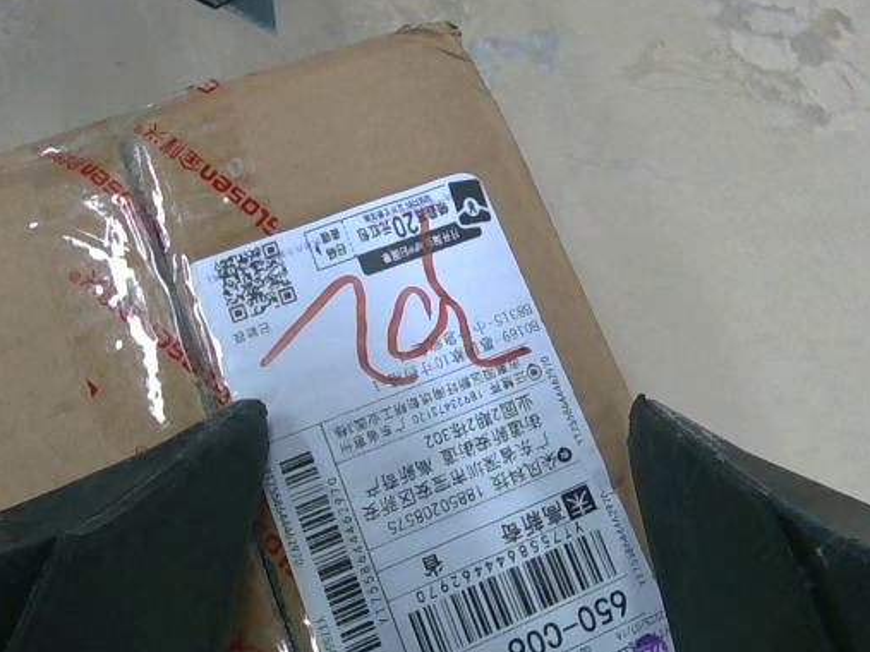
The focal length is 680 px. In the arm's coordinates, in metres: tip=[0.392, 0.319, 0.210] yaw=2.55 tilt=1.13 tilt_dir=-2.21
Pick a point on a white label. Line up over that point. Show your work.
White label: at (436, 477)
Where the gripper would land: (438, 421)
Error right in the picture ≈ -0.001 m
Error up in the picture ≈ -0.014 m
Picture right, in the arm's axes = (cos(yaw), sin(yaw)) = (cos(2.55), sin(2.55)) = (-0.830, 0.558)
Picture up, in the arm's axes = (-sin(yaw), cos(yaw)) = (-0.558, -0.830)
Move = error right × picture right + error up × picture up = -0.001 × (-0.830, 0.558) + (-0.014) × (-0.558, -0.830) = (0.009, 0.011) m
New position = tip + move = (0.392, 0.319) + (0.009, 0.011) = (0.401, 0.330) m
Length of the move = √(0.009² + 0.011²) = 0.014 m
Lined up before moving (within 0.02 m)? 0.014 < 0.02, so yes
